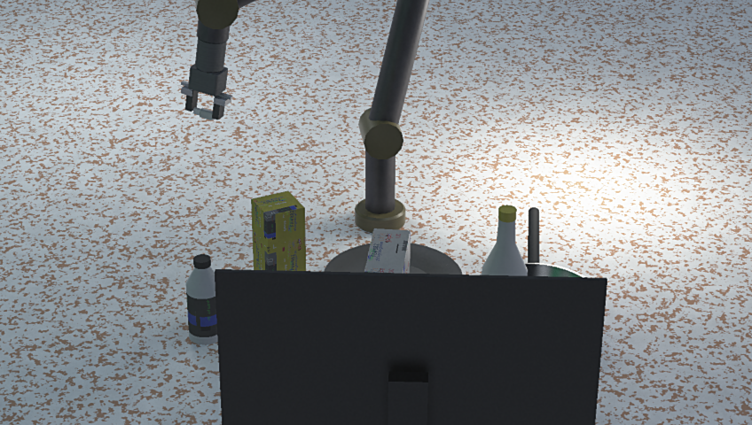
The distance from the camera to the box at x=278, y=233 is two hundred eighty-two centimetres.
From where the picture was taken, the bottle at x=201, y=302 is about two hundred seventy-six centimetres away.
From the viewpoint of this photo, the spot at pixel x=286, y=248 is two hundred eighty-four centimetres away.
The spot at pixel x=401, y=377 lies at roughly two hundred twenty-two centimetres from the camera.
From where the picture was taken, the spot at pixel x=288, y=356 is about two hundred twenty-three centimetres away.
